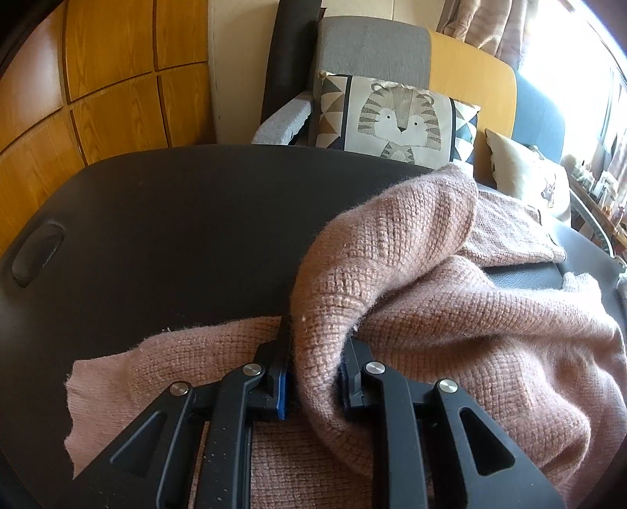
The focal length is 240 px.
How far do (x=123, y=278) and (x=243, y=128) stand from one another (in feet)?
3.709

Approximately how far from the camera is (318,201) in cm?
22.4

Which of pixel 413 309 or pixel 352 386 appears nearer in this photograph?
pixel 352 386

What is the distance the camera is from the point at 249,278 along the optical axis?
0.528 ft

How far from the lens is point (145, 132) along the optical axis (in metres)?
0.591

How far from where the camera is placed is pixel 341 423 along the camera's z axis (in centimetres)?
6.8

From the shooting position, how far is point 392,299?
106 mm

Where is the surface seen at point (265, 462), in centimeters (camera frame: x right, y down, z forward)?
(-1.9, 8.6, 7.4)

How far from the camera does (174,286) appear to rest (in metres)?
0.152

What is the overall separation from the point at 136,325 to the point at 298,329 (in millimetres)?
123

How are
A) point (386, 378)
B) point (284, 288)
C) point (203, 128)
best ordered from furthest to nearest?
point (203, 128) > point (284, 288) > point (386, 378)

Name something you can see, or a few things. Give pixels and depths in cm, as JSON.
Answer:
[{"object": "black padded table", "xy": [176, 219], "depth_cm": 20.1}, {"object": "pink knitted sweater", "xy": [451, 313], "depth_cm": 9.0}]

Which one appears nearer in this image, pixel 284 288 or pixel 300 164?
pixel 284 288

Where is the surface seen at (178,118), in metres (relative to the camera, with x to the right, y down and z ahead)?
(-0.529, -0.576, 0.740)

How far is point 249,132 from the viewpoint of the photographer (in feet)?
3.455

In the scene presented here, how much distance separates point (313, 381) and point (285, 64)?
36.49 inches

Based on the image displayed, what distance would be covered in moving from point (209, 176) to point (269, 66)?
2.451ft

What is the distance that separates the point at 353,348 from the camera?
3.45 inches
